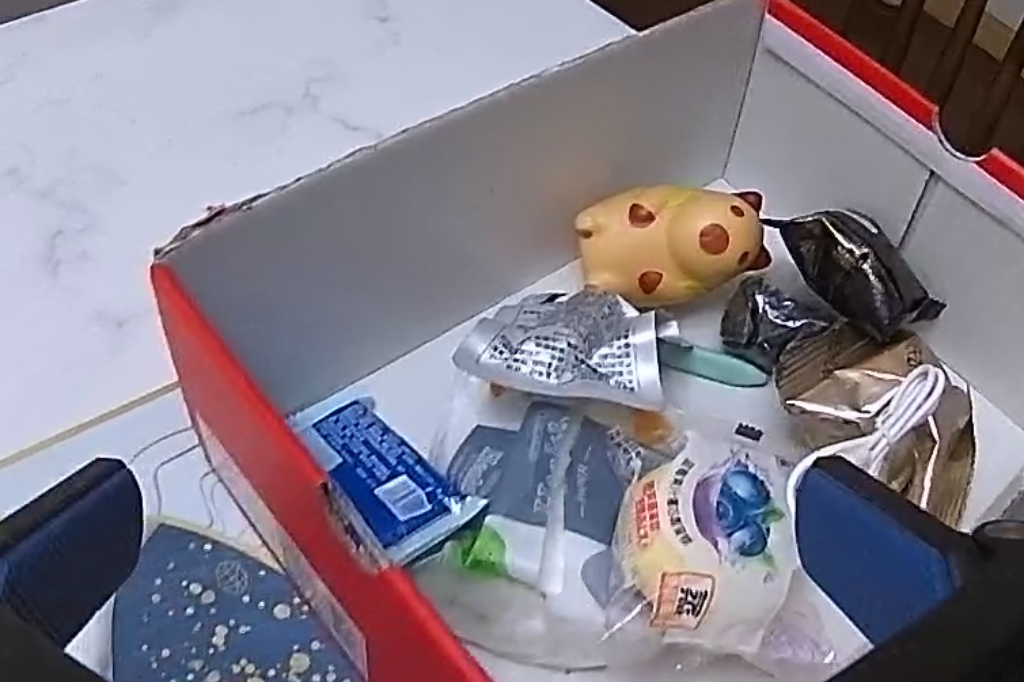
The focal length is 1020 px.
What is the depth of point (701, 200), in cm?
38.9
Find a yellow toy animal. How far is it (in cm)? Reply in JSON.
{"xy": [666, 242], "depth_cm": 38.7}
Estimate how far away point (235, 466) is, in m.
0.311
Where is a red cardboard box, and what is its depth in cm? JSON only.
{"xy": [348, 279], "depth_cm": 34.7}
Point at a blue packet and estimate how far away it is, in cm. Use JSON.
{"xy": [401, 506], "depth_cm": 30.9}
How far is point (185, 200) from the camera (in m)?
0.456
